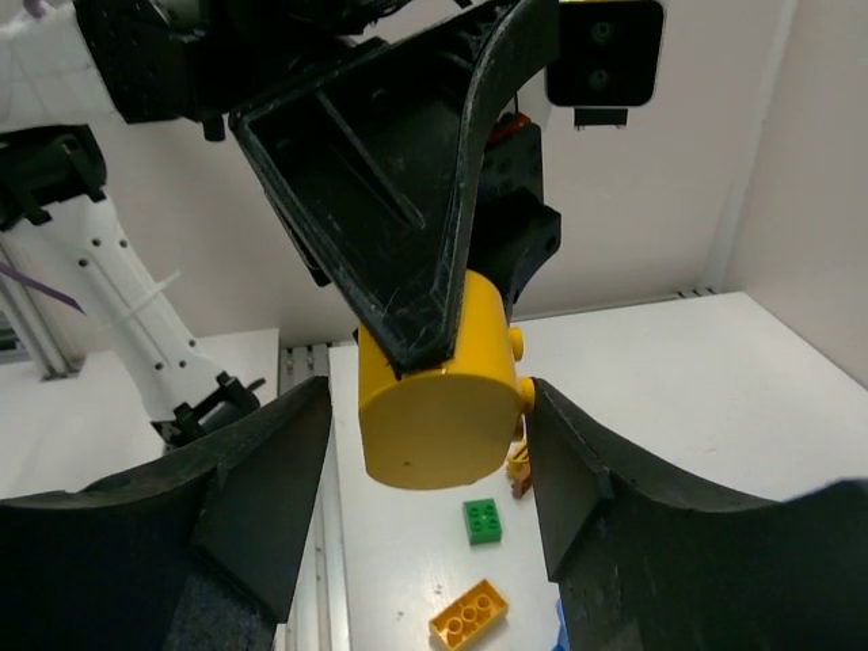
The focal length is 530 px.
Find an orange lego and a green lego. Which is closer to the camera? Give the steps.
Orange lego: at (471, 613), depth ≈ 45.5 cm
Green lego: at (482, 520), depth ≈ 53.0 cm
Depths: 45.5 < 53.0
Answer: orange lego
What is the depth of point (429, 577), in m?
0.500
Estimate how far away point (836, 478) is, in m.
0.584
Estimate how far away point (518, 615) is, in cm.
47.0
